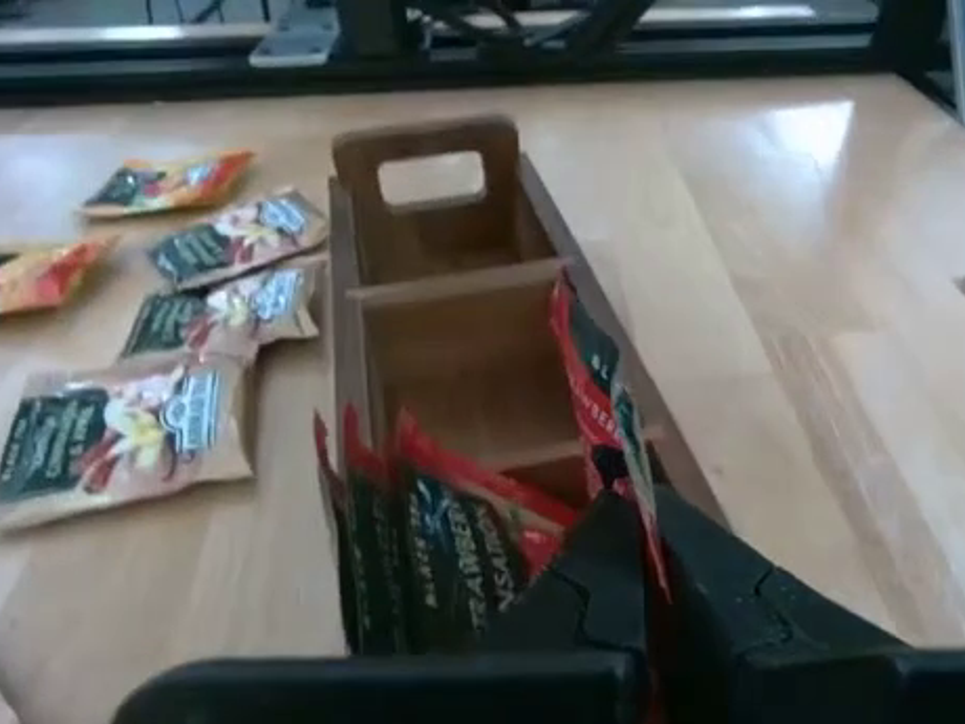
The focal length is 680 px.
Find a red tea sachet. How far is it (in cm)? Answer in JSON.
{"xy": [152, 185], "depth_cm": 35.2}
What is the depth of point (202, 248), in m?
0.30
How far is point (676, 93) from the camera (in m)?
0.45
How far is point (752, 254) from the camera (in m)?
0.30
